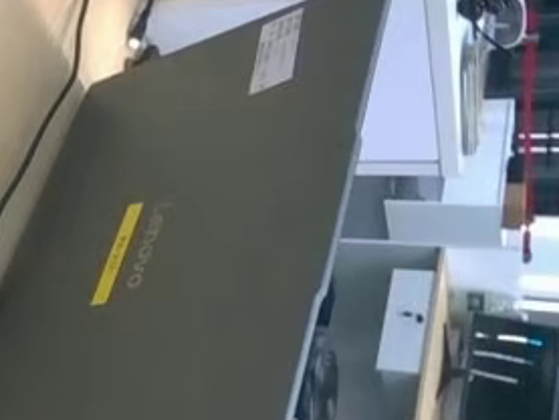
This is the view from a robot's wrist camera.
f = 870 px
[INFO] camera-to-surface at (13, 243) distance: 23.0 inches
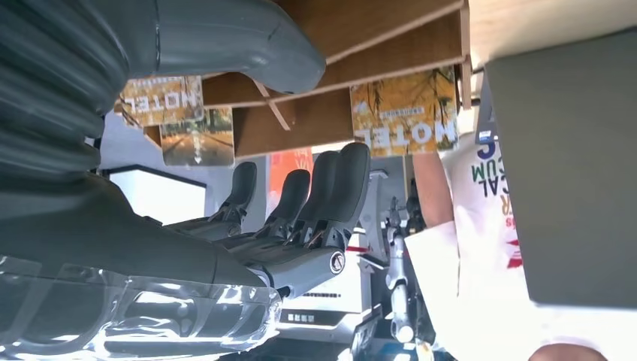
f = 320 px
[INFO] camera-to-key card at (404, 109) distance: 6.9 inches
